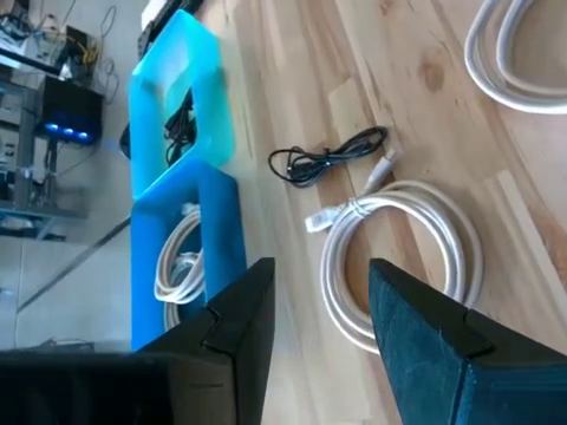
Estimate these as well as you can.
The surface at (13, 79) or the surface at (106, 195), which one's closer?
The surface at (106, 195)
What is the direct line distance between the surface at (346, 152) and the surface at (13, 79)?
About 4506 mm
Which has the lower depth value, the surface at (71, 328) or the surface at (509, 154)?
The surface at (509, 154)
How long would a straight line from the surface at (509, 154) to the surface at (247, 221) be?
About 309 mm
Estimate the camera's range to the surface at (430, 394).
About 68 mm
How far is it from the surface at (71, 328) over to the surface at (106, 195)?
About 1165 mm
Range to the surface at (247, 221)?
About 499 mm
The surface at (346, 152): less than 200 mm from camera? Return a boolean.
False
